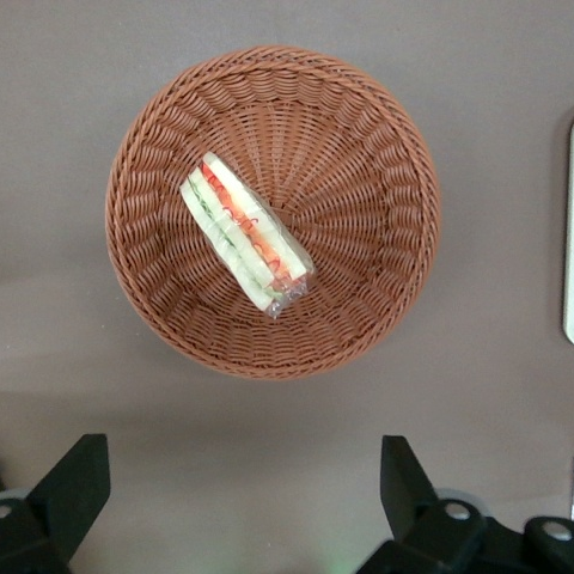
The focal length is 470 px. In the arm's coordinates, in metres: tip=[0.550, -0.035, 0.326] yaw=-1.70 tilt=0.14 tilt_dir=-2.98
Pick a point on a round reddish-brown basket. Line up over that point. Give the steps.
Round reddish-brown basket: at (305, 126)
Where the gripper would land: (254, 284)
Gap right in the image ≈ 0.048 m
Gap up in the image ≈ 0.117 m
Image right, in the arm's axes = (cos(yaw), sin(yaw)) = (cos(-1.70), sin(-1.70)) = (-0.129, -0.992)
Image up, in the arm's axes = (-sin(yaw), cos(yaw)) = (0.992, -0.129)
Move = gap right * image right + gap up * image up = 0.048 * (-0.129, -0.992) + 0.117 * (0.992, -0.129) = (0.110, -0.063) m
Target = tip + move = (0.550, -0.035) + (0.110, -0.063) = (0.660, -0.098) m
Length of the move = sqrt(0.110^2 + (-0.063)^2) = 0.127 m
Lined up already (within 0.02 m)? 0.127 >= 0.02, so no
